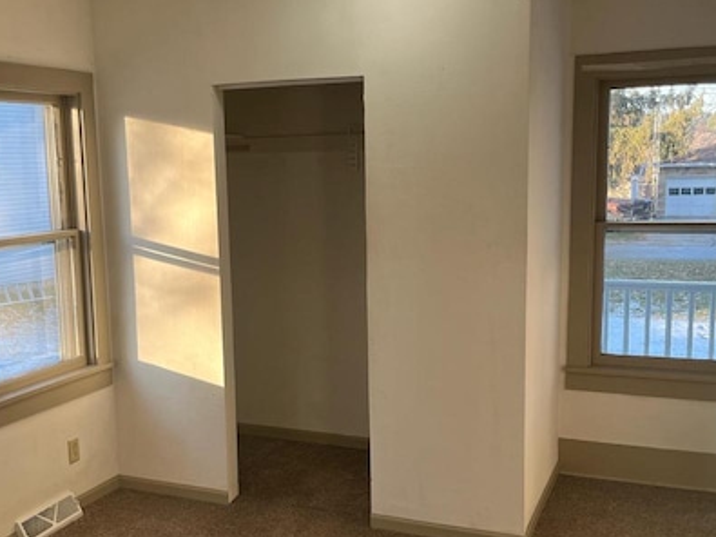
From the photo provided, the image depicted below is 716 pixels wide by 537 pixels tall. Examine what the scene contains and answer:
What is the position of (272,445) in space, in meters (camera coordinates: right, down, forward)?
(-0.50, 1.03, 5.10)

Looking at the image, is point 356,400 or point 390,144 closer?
point 390,144

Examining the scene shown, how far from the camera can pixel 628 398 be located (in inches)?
174

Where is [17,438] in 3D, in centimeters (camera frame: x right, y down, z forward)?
(-148, 73, 370)

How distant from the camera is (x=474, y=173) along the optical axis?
356cm

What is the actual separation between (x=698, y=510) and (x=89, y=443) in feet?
9.39

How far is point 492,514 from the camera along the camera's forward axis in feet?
12.2

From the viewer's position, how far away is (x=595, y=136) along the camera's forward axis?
4376mm

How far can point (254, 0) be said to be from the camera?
12.6ft

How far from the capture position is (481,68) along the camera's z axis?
351 cm

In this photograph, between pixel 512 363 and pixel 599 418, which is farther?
pixel 599 418

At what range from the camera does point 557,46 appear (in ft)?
13.2

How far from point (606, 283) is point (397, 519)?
5.23 ft

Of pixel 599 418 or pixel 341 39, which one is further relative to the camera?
pixel 599 418

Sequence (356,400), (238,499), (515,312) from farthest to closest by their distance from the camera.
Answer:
(356,400) → (238,499) → (515,312)

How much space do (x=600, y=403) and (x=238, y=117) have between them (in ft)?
8.28

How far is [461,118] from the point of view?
3550mm

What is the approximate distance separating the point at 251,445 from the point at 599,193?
238 cm

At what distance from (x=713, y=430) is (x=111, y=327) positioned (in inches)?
116

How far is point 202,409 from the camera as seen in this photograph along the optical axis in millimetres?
4184

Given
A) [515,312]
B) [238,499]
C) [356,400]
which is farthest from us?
[356,400]

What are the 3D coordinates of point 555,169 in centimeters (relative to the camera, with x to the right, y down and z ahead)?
(89, -44, 411)

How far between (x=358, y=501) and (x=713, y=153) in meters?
2.34
